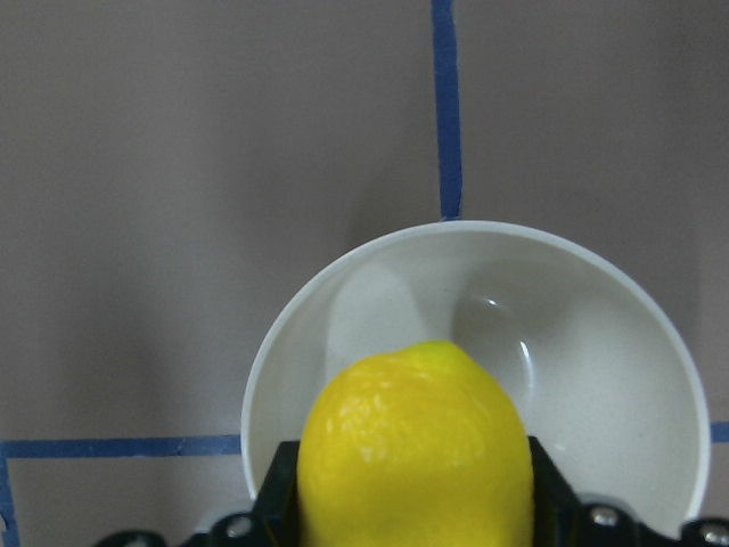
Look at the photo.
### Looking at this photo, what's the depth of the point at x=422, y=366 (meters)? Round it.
It's about 0.15m away.

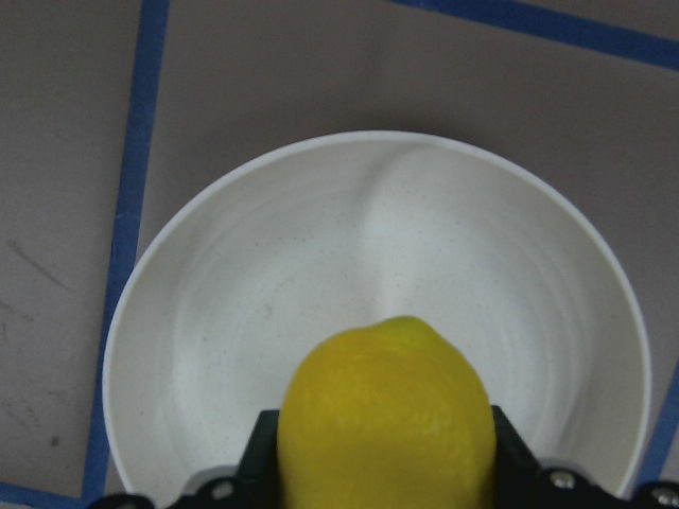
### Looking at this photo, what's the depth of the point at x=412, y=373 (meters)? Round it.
It's about 0.15m away.

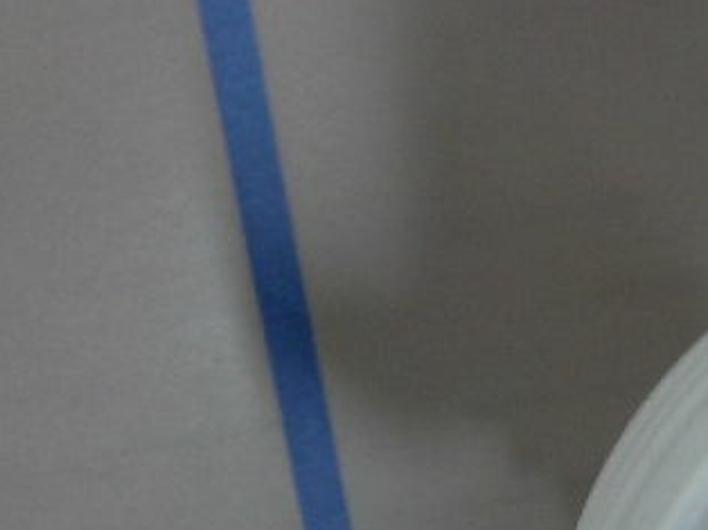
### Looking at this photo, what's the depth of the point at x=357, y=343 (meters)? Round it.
It's about 0.22m away.

